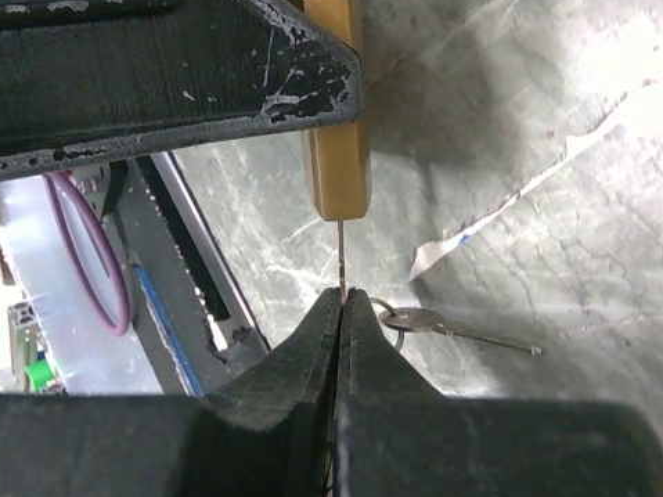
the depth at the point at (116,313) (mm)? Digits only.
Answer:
410
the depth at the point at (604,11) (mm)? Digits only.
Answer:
101
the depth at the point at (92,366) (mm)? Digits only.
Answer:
544
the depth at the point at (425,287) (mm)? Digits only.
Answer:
161
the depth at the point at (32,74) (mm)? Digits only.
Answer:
89
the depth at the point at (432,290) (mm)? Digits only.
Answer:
159
